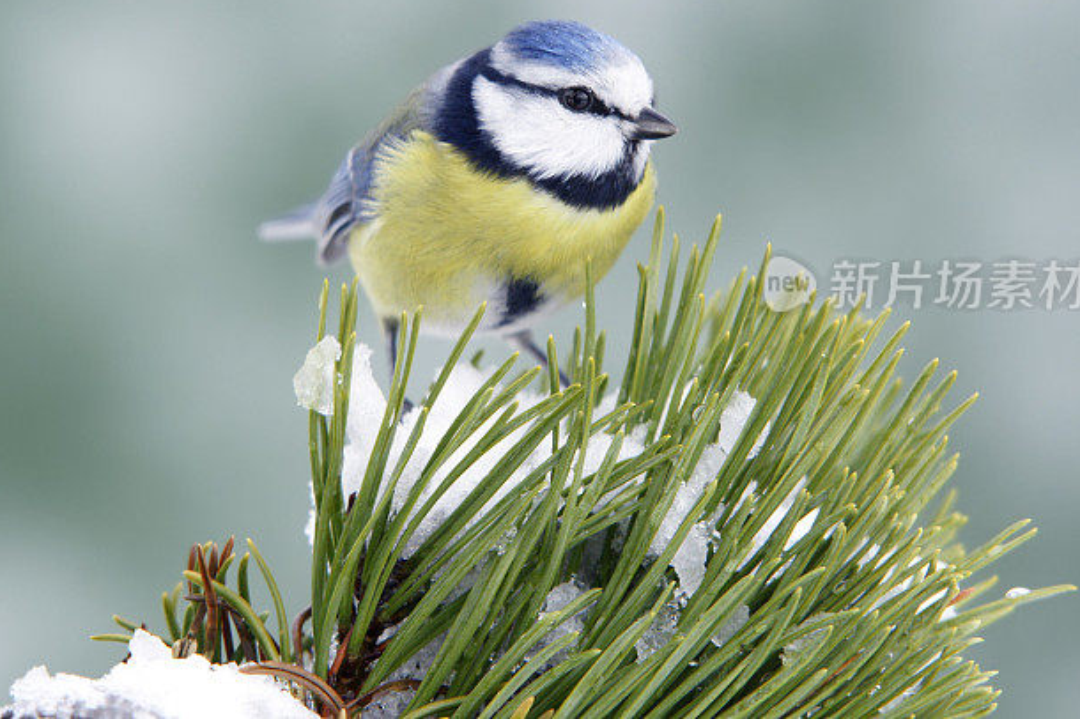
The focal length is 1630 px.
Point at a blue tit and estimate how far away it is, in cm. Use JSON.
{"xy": [496, 185], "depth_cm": 27.0}
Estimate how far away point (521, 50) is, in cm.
27.3
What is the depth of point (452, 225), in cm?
26.7
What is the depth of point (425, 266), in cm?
27.0
